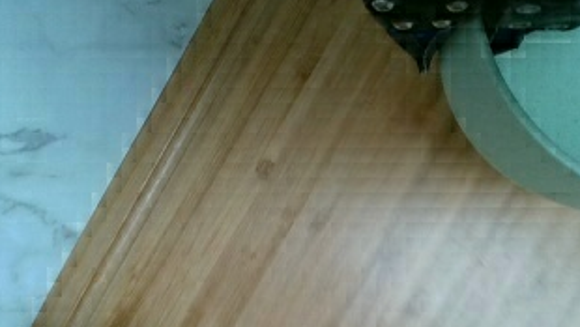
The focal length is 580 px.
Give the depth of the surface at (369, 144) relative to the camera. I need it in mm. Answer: 274 millimetres from the camera.
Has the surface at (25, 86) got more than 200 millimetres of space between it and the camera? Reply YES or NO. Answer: YES
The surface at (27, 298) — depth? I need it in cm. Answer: The depth is 31.6 centimetres.
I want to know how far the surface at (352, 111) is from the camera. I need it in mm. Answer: It's roughly 276 millimetres from the lens.
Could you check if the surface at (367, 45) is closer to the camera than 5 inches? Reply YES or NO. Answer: NO
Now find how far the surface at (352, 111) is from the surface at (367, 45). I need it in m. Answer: Roughly 0.032 metres.
